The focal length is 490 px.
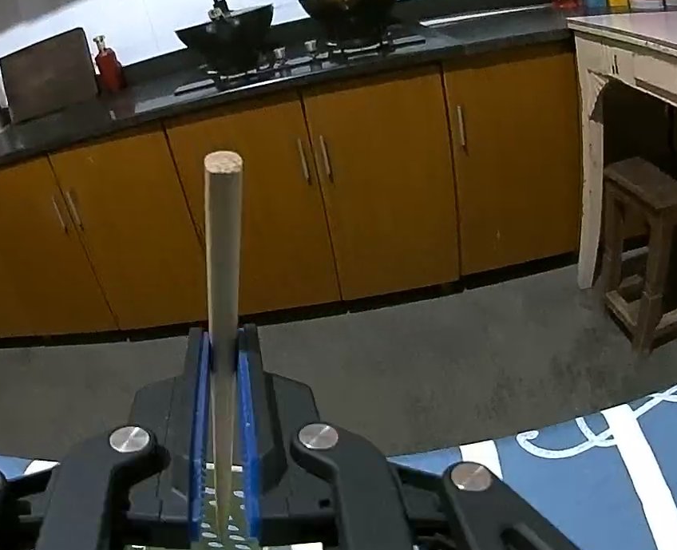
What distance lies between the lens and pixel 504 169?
52.75 inches

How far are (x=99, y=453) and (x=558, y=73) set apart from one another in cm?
141.7

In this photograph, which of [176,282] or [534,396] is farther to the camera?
[176,282]

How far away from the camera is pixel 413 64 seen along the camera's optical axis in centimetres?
117.2

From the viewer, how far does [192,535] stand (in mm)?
66

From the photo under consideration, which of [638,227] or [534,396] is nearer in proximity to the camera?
[534,396]

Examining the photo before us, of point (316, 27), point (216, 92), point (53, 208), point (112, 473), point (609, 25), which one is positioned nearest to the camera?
point (112, 473)

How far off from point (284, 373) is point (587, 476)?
3.685 feet

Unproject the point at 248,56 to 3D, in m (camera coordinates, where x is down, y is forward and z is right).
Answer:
(-0.647, 1.343, -0.249)

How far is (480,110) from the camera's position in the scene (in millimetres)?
1245

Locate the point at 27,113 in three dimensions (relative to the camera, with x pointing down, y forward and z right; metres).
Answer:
(-0.634, 1.597, -1.218)

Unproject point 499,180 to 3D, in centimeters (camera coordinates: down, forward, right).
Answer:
(-25.5, 135.8, 47.4)

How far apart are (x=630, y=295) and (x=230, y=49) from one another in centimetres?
139.2

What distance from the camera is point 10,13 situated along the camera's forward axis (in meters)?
1.44

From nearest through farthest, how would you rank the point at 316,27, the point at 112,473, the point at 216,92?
the point at 112,473, the point at 216,92, the point at 316,27

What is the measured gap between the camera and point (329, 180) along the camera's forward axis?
132.9cm

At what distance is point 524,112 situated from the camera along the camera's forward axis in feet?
4.10

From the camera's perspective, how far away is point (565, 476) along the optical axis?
0.33m

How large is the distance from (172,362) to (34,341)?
0.66m

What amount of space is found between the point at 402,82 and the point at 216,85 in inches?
20.31

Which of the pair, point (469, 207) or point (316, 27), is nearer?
point (469, 207)

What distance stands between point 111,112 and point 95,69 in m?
0.45

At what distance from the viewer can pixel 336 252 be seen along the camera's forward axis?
1457 mm
